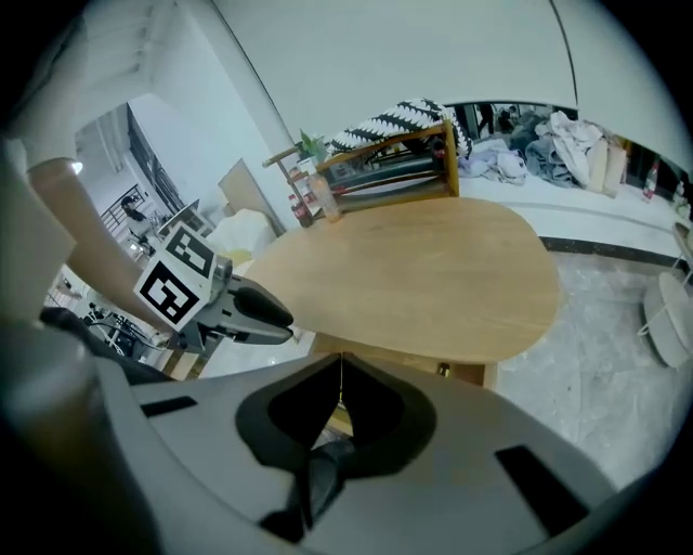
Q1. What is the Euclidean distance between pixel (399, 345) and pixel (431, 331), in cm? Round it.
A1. Around 6 centimetres

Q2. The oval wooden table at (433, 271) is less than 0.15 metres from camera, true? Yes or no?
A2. No

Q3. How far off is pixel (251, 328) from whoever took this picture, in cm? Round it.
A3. Around 18 centimetres

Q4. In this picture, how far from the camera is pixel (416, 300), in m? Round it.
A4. Around 0.28 metres

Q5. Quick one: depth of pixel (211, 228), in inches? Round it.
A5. Around 64 inches

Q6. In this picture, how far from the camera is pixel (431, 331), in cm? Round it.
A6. Around 23 centimetres

